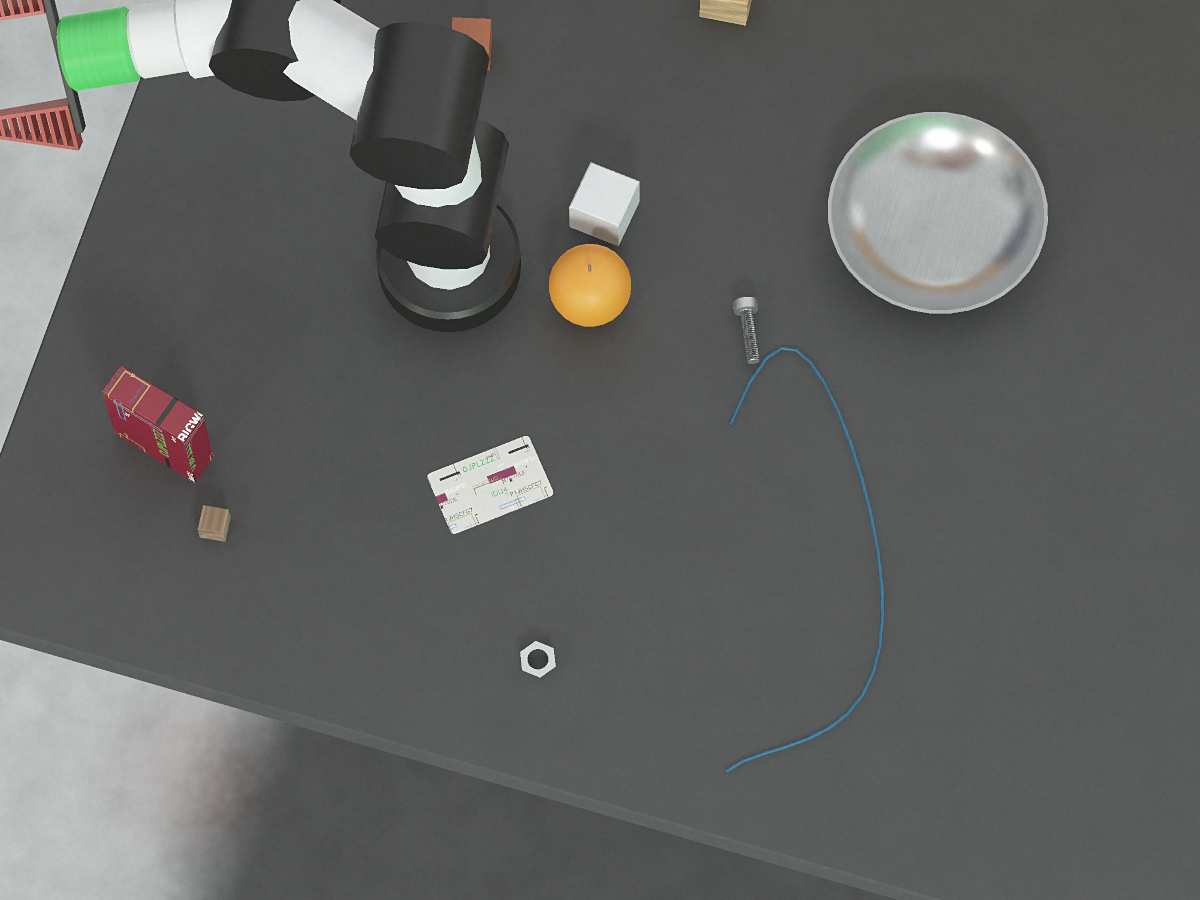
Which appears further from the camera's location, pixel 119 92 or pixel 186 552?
pixel 119 92

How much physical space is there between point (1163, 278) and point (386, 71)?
686 millimetres

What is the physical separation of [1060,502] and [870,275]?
0.235 meters

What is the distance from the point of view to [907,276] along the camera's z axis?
3.420 m

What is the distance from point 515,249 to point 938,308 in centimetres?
33.5

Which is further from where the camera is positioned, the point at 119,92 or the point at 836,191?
the point at 119,92

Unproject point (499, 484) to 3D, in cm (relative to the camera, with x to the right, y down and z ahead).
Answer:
(-7.8, 2.7, 336.5)

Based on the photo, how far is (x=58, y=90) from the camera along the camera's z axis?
4276 mm

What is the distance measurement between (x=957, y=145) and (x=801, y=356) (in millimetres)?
217

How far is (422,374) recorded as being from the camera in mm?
3399

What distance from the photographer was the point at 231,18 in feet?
10.462

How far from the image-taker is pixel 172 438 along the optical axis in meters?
3.293

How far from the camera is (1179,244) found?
135.20 inches

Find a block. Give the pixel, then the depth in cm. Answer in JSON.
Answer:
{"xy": [604, 204], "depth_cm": 340.3}

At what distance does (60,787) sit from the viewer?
158.43 inches

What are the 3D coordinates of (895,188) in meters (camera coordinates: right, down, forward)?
(0.236, -0.209, 3.448)

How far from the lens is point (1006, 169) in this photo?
3438mm

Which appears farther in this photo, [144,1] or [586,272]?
[144,1]
